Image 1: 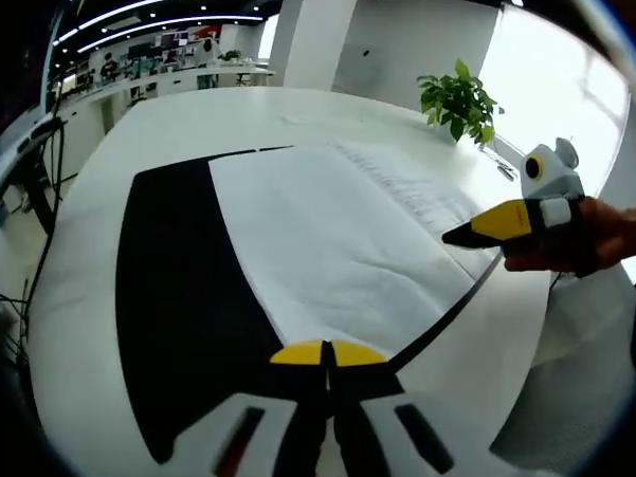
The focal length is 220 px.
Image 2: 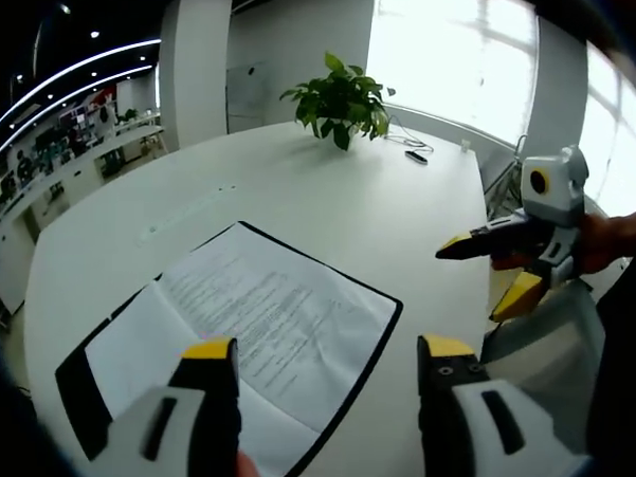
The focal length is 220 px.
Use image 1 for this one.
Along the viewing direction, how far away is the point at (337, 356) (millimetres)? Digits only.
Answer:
91
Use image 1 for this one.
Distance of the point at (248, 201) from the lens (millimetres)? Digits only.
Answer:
217
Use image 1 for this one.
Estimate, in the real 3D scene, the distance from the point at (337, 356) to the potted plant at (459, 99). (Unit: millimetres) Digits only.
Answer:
983
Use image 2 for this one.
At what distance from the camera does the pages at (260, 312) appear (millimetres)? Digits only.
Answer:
252
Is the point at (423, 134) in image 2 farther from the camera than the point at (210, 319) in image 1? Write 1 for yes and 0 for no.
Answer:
1
